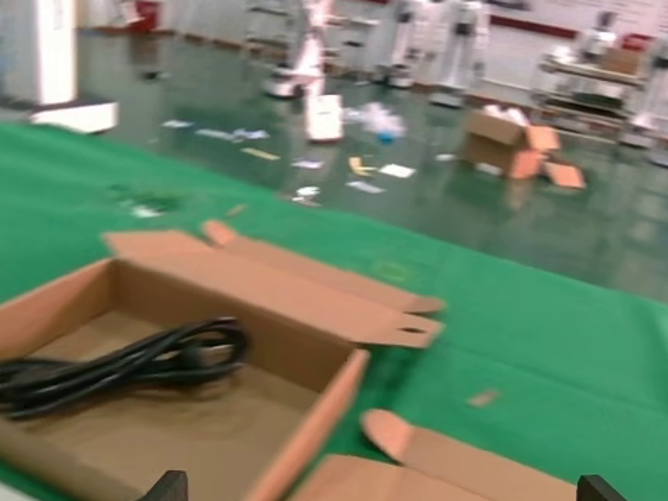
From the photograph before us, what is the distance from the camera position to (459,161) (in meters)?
4.528

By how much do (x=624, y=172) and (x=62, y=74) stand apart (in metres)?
4.736

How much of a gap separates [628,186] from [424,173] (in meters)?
1.977

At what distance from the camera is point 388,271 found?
677 millimetres

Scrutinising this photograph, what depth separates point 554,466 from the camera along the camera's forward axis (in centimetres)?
40.6

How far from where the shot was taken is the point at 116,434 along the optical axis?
0.370m

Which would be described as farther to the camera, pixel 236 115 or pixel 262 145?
pixel 236 115

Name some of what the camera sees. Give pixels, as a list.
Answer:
- cord (112, 364)

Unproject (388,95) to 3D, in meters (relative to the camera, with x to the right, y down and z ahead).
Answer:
(0.625, -1.771, 6.252)

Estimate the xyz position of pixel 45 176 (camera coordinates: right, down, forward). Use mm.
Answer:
(-404, -103, 773)

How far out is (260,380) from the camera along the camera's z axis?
449mm

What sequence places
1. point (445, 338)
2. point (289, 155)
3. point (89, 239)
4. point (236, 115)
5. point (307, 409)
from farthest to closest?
point (236, 115) → point (289, 155) → point (89, 239) → point (445, 338) → point (307, 409)

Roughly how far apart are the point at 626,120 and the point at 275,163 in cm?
415.2

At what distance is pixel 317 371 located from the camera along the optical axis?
44.4cm

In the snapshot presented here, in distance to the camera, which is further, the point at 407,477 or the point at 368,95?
the point at 368,95

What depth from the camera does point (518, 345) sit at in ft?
1.853

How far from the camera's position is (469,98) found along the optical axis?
251.08 inches

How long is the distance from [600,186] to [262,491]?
15.951ft
